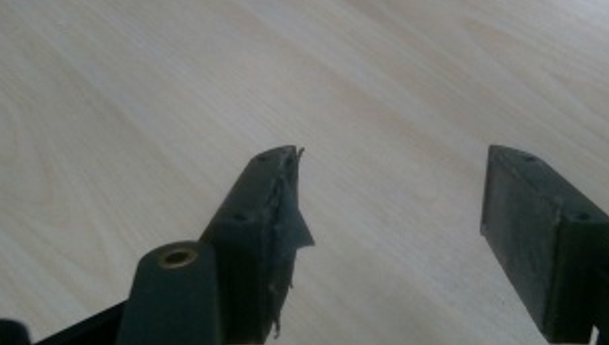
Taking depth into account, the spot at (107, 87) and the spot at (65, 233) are 7.3cm apart.
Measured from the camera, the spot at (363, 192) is 18.2cm away.
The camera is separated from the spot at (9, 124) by 22.7cm.
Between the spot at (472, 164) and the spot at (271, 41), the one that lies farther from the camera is the spot at (271, 41).
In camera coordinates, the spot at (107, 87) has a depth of 22.6cm.
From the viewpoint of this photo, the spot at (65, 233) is 19.8cm away.
